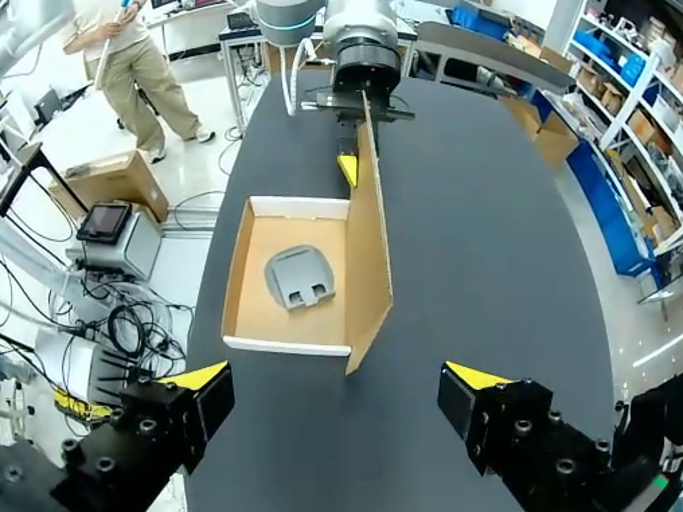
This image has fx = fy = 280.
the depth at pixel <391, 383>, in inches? Estimated at 12 inches.
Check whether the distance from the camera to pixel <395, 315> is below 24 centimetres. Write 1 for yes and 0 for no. 0
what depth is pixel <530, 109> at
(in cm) It's 160 centimetres away.
